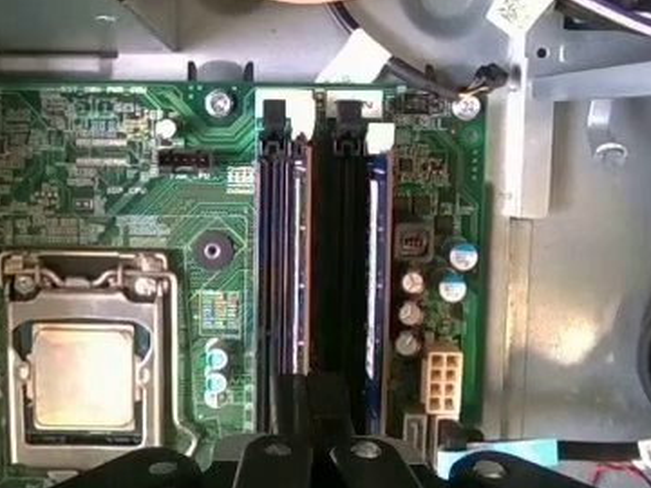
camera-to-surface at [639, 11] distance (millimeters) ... 199
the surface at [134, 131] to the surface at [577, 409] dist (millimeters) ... 171
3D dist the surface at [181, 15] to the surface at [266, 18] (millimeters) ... 26
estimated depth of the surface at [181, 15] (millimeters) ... 207
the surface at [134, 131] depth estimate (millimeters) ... 203
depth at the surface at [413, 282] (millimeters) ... 208
